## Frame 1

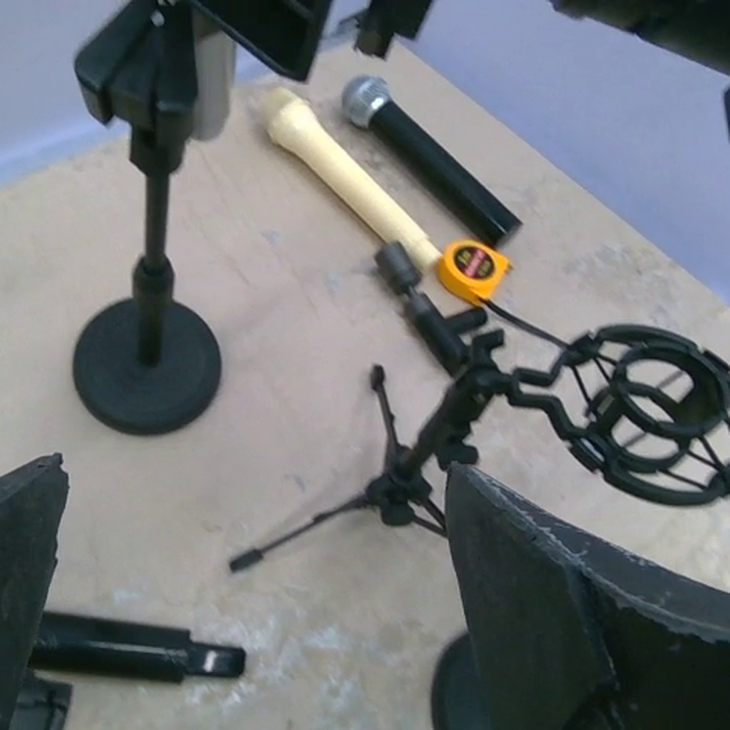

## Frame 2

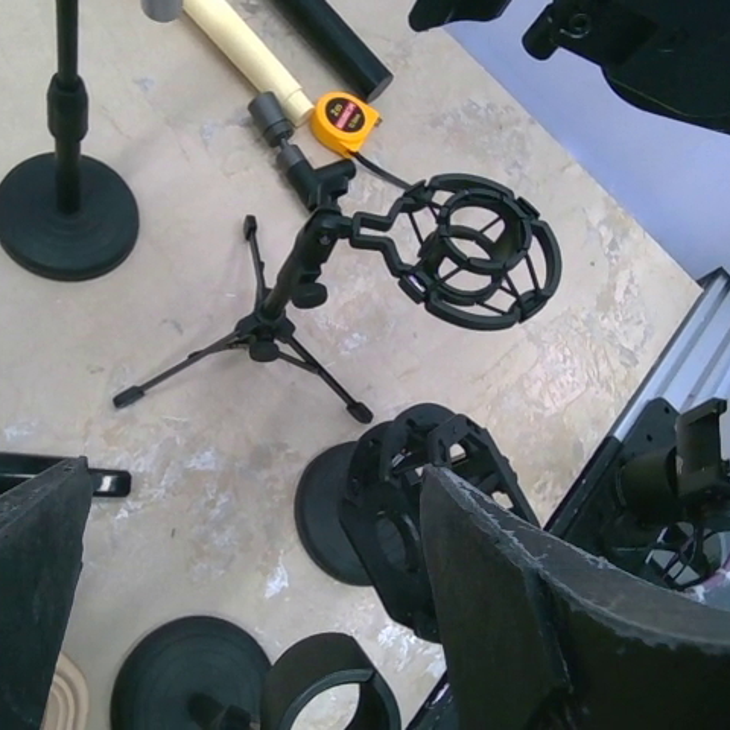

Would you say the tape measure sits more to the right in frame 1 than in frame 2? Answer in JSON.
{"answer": "yes"}
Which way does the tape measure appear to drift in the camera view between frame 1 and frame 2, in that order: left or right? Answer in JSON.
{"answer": "left"}
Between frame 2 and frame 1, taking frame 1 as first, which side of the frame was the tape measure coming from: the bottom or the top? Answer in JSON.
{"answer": "the bottom"}
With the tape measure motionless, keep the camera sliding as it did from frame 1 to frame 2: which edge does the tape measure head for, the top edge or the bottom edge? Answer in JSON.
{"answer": "the top edge"}
